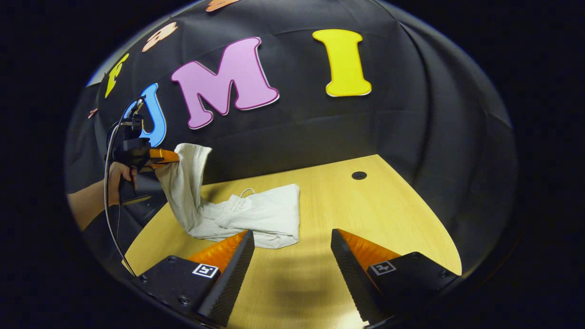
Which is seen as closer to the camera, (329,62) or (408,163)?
(329,62)

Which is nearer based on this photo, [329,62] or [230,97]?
[329,62]

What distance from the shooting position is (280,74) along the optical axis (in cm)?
40.1

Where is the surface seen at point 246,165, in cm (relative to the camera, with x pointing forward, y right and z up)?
(64.8, -20.1, -0.7)

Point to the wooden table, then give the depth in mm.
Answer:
(365, 215), 343 mm

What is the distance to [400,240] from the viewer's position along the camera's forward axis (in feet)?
0.771

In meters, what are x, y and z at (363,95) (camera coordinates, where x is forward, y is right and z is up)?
(0.440, 0.248, 0.271)

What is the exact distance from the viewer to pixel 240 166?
2.136 feet

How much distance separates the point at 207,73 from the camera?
1.215 feet

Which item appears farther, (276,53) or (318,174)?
(318,174)

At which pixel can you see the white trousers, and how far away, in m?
(260, 215), 0.415 m

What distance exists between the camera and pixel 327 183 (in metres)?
0.521

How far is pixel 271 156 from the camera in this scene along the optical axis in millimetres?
613

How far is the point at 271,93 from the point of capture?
17.33 inches

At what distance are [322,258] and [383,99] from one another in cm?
59.5

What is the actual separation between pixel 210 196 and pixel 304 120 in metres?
0.566

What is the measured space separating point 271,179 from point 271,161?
0.090m

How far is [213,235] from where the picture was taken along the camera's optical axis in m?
0.387

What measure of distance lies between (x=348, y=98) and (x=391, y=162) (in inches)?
15.01
